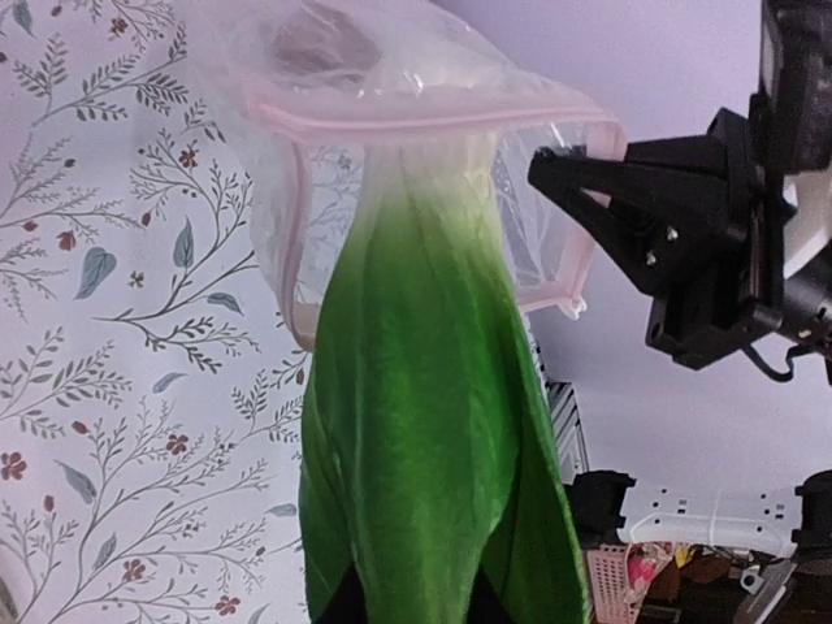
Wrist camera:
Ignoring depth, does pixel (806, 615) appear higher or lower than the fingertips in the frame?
Lower.

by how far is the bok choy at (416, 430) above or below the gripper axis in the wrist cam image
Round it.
4 centimetres up.

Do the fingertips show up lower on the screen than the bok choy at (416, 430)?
Yes.

